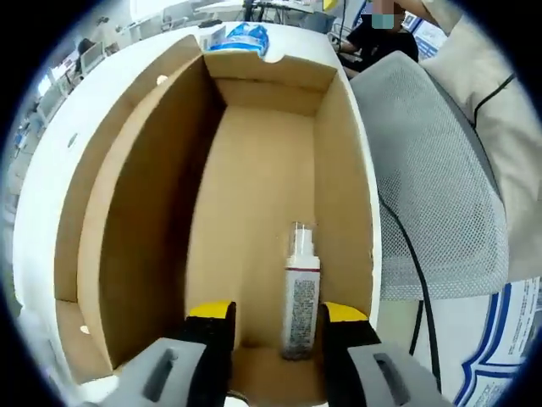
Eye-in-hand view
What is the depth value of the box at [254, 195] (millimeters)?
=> ~175 millimeters
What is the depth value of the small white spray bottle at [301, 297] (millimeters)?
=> ~130 millimeters
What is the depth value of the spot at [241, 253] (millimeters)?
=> ~159 millimeters
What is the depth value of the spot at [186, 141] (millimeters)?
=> ~151 millimeters
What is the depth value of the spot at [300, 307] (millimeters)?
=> ~128 millimeters
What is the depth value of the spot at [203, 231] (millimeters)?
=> ~157 millimeters
